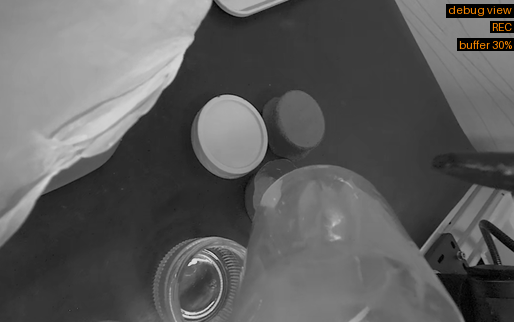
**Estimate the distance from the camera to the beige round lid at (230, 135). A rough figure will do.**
~331 millimeters.

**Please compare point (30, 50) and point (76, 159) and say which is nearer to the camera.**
Point (30, 50).

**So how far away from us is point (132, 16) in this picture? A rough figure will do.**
~79 millimeters.

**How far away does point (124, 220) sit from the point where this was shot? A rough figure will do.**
~279 millimeters.

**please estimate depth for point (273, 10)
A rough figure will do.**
~424 millimeters.

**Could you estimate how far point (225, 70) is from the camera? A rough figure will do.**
~369 millimeters.

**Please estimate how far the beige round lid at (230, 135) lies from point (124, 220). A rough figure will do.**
~128 millimeters.

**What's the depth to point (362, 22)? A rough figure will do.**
~503 millimeters.

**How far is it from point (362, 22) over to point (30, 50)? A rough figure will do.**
~507 millimeters.

